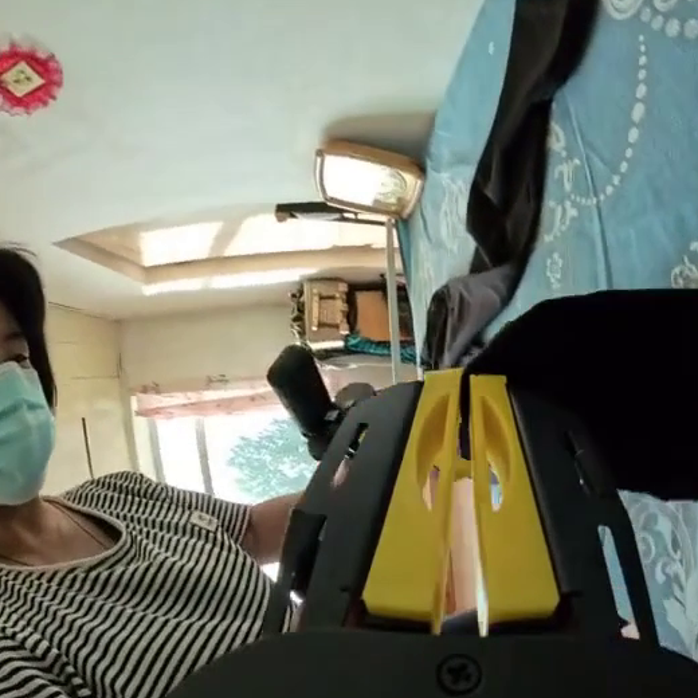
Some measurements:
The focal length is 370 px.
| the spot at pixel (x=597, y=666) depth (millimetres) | 33 |
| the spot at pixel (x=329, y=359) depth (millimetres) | 3028 |
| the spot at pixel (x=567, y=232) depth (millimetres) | 379 |
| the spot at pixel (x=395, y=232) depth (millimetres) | 1463 |
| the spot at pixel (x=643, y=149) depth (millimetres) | 234 |
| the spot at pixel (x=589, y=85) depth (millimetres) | 294 |
